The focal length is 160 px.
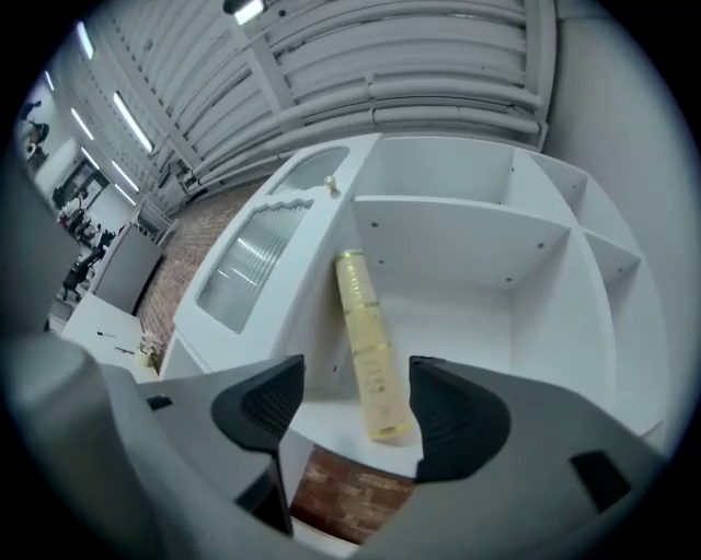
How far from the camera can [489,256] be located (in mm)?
273

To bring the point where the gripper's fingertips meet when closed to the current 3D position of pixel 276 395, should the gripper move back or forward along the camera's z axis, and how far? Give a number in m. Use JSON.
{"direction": "back", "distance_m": 0.044}

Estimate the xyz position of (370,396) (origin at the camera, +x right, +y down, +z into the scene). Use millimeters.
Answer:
(19, 118, 143)

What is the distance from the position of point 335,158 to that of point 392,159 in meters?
0.19

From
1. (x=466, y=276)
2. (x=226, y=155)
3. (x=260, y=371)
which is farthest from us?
(x=226, y=155)

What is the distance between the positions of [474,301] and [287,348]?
0.42 metres

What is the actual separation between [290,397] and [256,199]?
444 millimetres

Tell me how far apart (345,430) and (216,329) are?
12.33 inches

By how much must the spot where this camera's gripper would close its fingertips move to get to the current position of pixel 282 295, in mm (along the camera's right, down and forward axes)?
(-76, -32, 82)

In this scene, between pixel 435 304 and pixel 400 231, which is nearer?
pixel 400 231

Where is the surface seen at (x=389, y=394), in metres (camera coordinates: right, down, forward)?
(0.037, 0.115, 0.141)

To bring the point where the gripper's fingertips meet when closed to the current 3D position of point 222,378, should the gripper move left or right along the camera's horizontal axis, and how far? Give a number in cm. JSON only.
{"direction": "left", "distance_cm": 4.3}

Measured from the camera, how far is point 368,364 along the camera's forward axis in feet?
0.52

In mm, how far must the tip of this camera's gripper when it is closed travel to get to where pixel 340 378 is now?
272

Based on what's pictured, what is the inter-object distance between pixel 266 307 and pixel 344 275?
106mm

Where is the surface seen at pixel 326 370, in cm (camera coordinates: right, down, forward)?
(-4.3, 16.1, 26.6)

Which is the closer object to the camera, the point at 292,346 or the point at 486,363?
the point at 292,346

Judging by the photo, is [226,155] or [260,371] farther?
[226,155]

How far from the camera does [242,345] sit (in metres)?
0.17

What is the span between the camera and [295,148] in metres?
1.11

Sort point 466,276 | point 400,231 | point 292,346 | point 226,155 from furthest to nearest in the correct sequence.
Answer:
point 226,155 → point 466,276 → point 400,231 → point 292,346

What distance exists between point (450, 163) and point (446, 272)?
13.33 inches

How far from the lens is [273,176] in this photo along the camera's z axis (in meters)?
0.42

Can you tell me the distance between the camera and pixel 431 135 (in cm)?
75.7

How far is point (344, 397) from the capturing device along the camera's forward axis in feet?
1.01

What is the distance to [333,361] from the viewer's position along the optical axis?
285 millimetres

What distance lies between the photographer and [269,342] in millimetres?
162
